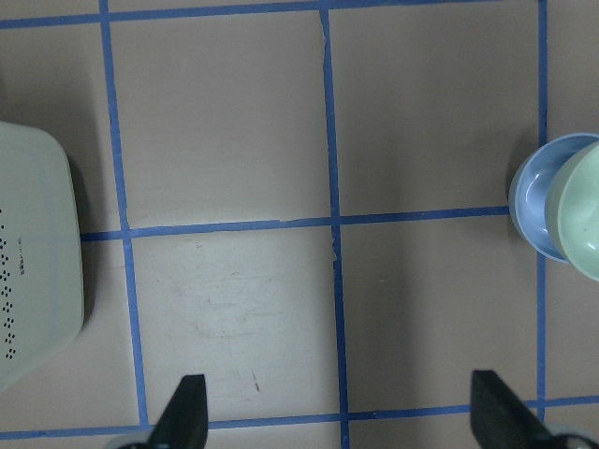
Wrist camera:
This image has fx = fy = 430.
How far across, left or right, is the green bowl at (573, 198) from the jaws?
Answer:
0.262 m to the right
What's the distance from my viewpoint to the green bowl at (573, 198)?
Answer:
0.442 m
